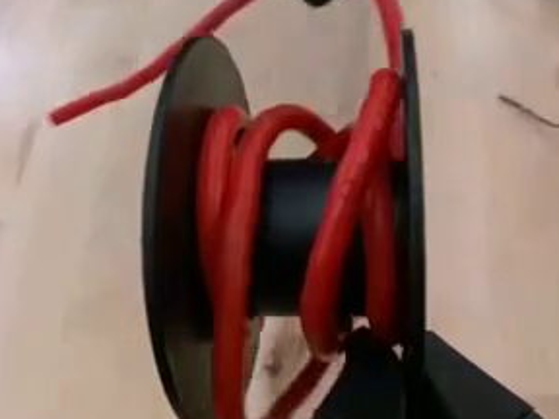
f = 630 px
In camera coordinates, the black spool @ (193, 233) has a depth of 109mm.
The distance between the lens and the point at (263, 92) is 316mm.
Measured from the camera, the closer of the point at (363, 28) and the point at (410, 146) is the point at (410, 146).
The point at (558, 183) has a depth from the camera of 255mm.
